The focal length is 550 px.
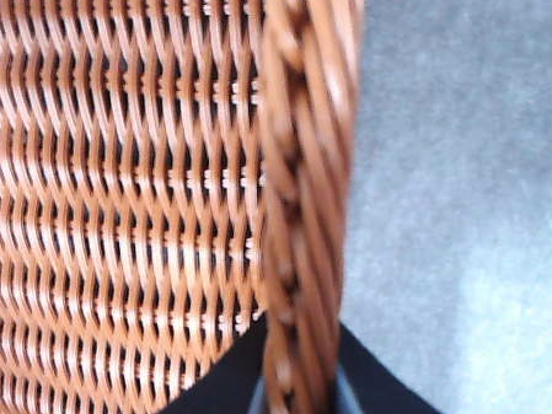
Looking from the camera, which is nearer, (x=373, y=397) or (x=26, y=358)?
(x=373, y=397)

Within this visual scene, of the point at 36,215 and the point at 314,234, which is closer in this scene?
the point at 314,234

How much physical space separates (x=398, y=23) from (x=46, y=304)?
0.135 meters

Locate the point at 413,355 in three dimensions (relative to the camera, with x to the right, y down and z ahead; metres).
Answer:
(0.041, 0.044, 0.162)

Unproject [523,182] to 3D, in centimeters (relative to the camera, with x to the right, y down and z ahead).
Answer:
(6.3, -0.6, 14.0)

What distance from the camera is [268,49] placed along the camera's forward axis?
86 millimetres

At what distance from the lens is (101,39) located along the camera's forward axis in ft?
0.507

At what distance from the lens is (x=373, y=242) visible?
6.17 inches

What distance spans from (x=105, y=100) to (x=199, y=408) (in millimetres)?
101

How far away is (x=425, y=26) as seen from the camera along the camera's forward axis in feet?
0.450

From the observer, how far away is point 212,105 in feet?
0.489

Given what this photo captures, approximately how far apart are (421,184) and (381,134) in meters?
0.017

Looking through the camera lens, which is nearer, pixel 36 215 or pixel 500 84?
pixel 500 84

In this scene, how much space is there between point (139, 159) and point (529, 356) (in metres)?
0.123

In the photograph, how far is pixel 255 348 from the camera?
0.105 m

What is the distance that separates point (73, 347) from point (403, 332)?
10.4cm

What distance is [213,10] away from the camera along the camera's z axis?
0.142 m

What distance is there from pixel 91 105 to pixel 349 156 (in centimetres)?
9.9

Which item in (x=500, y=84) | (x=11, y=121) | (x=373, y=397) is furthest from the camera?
(x=11, y=121)

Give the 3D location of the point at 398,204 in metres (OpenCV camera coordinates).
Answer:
(0.034, -0.001, 0.151)

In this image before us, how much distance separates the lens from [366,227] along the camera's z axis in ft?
0.512

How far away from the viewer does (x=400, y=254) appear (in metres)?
0.155

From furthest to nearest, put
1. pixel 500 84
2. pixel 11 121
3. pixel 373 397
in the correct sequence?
pixel 11 121 → pixel 500 84 → pixel 373 397
